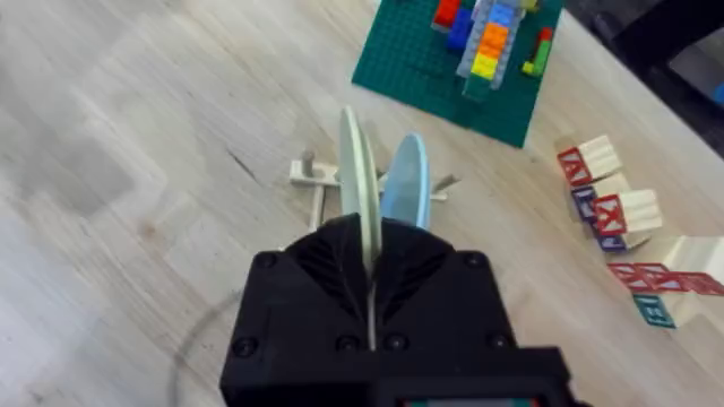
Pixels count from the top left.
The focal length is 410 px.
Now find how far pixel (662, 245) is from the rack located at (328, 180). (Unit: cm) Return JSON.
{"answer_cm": 26.1}
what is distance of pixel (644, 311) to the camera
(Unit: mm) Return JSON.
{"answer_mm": 354}
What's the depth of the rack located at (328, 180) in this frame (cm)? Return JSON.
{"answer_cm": 32.4}
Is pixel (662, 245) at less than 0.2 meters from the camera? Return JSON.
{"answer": false}
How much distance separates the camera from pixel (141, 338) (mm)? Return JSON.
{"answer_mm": 299}
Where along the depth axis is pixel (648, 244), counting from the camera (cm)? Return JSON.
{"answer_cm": 32.9}
